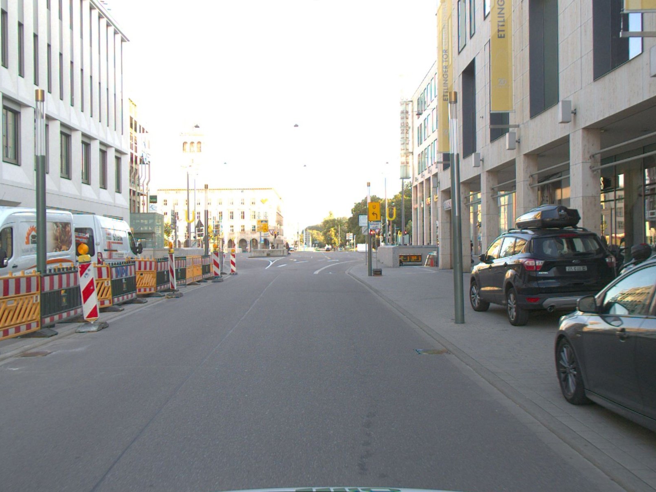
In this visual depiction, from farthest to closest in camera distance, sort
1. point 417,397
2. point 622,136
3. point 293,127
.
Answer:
point 293,127 > point 622,136 > point 417,397

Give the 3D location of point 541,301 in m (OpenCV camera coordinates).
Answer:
(3.72, 0.93, 11.63)

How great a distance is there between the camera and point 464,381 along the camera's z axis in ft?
26.2

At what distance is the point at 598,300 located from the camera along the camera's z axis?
589 centimetres

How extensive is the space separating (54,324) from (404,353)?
6540 mm

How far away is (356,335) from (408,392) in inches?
176

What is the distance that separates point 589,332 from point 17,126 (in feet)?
76.9

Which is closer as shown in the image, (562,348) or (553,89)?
(562,348)

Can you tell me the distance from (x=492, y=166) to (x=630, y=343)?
2236 cm

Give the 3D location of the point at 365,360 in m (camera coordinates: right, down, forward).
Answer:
(0.52, 1.52, 9.26)

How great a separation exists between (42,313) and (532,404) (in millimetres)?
8540

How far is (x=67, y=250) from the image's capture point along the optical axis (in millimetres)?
17019

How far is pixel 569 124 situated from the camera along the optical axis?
1806 cm

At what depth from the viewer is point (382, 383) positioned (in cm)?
773

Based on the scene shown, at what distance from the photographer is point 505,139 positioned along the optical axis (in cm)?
2488

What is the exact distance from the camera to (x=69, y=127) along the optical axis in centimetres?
2864

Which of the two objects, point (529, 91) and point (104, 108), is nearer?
point (529, 91)

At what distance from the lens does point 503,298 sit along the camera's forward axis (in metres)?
13.1

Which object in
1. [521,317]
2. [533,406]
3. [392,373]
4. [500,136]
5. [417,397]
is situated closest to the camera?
[533,406]

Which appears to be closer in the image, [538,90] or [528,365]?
[528,365]

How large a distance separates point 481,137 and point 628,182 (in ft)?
21.1

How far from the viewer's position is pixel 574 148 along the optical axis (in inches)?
722

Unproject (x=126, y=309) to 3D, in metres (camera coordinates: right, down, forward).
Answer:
(-5.12, 1.54, 16.73)
